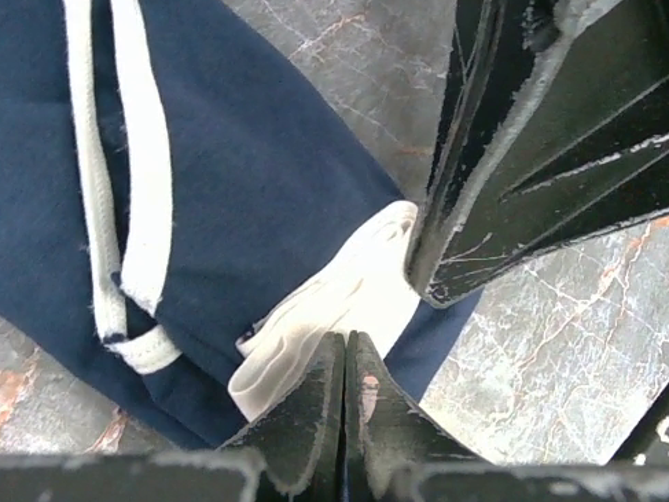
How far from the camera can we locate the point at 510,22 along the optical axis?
10.3 cm

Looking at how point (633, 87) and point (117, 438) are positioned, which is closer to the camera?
point (633, 87)

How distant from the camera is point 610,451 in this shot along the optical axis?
0.184m

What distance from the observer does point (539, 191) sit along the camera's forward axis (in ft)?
0.429

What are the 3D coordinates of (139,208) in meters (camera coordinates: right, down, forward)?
(-0.043, -0.009, 0.132)

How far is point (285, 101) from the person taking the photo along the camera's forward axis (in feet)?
0.511

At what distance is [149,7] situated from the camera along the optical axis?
6.05 inches

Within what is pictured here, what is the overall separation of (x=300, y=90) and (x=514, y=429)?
116mm

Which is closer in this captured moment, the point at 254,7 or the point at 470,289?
the point at 470,289

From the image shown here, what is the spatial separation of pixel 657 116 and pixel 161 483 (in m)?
0.118

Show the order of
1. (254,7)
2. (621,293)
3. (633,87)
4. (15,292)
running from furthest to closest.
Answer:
(621,293)
(254,7)
(15,292)
(633,87)

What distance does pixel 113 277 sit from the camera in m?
0.136

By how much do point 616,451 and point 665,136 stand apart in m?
0.115

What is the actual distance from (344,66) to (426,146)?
3.4 cm

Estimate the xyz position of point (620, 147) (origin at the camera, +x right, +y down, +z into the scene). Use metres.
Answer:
(0.058, -0.021, 0.118)

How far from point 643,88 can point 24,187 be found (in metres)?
0.137

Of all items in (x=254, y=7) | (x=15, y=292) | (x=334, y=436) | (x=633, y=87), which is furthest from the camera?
(x=254, y=7)

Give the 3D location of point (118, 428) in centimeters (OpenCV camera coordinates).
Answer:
(-5.2, 4.3, 14.4)

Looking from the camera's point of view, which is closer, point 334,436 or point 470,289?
point 334,436

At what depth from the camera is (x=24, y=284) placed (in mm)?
138

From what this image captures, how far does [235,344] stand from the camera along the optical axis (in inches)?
5.61

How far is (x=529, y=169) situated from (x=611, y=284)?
0.292 feet

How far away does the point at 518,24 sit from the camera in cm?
10.1
